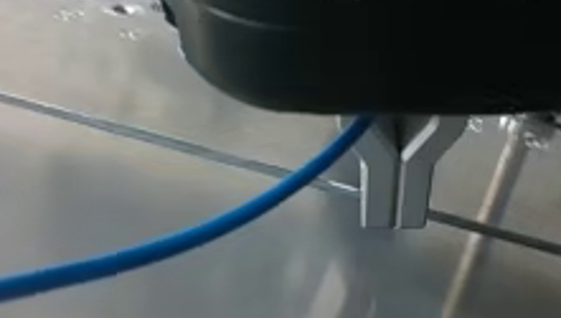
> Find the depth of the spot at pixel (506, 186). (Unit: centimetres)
18.8
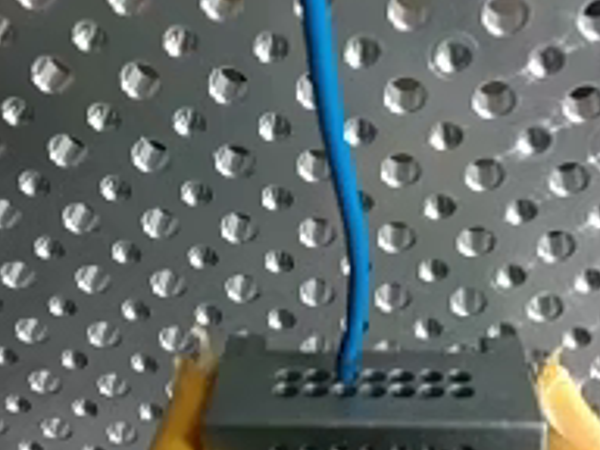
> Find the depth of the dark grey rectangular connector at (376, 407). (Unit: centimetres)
11.5
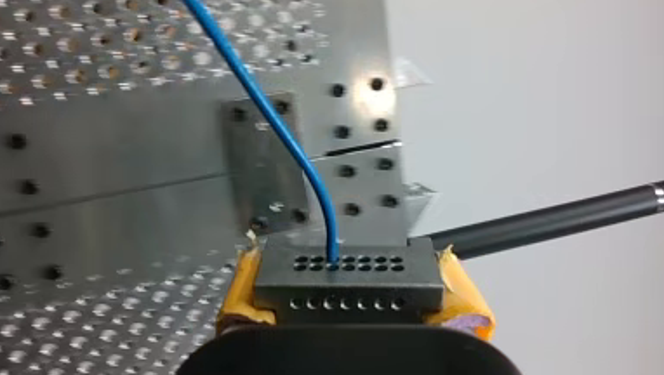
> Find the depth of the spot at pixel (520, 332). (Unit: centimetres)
48.3
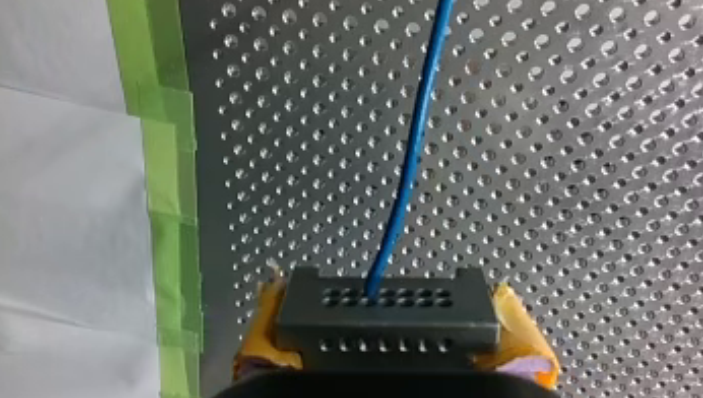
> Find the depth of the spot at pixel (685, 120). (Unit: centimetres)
38.7
